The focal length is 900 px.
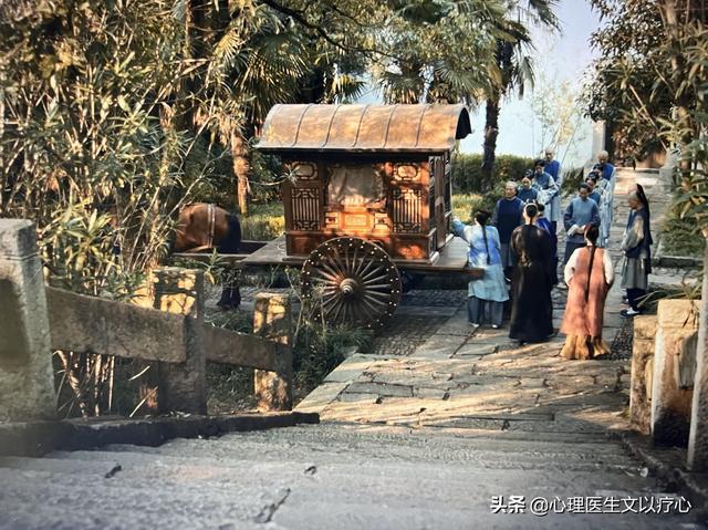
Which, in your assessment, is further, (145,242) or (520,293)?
(520,293)

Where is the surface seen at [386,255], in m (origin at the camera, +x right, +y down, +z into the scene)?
(0.39, -0.12, 10.71)

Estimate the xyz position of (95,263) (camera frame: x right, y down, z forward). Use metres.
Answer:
(-1.36, -0.01, 4.71)

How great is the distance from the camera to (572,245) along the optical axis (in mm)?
12008

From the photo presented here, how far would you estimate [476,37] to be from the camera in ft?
30.8

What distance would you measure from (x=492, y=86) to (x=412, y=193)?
30.1 ft

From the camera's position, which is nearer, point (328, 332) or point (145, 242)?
point (145, 242)

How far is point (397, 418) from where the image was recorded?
746cm

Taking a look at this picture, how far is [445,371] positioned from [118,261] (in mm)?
4612

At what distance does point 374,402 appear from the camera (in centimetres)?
809

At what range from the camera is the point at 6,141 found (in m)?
4.29

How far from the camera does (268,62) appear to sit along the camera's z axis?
14906mm

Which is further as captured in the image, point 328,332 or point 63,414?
point 328,332

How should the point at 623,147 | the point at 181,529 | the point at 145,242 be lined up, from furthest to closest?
1. the point at 623,147
2. the point at 145,242
3. the point at 181,529

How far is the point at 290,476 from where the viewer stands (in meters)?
3.10

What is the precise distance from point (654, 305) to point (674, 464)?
7.91 meters

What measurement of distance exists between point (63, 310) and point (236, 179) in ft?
56.4

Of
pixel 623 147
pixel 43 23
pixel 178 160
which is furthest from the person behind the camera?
pixel 623 147

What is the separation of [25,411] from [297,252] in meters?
8.12

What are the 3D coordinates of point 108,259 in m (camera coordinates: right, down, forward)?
(-1.26, -0.03, 4.59)

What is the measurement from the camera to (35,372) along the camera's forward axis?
3.27 metres

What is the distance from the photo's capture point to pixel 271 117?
36.3 feet

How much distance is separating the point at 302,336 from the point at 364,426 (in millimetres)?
3368
